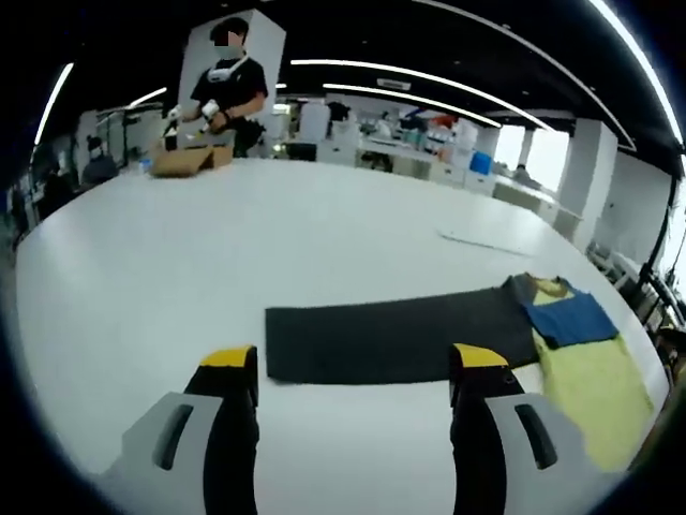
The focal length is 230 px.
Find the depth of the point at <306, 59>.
Somewhere near 137.1 in.

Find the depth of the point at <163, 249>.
Somewhere near 11.5 in.

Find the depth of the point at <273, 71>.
Somewhere near 92.2 in.

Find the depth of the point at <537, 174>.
Somewhere near 145.1 in.

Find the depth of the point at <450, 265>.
Somewhere near 14.3 in.

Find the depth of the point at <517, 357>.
Somewhere near 7.6 in.

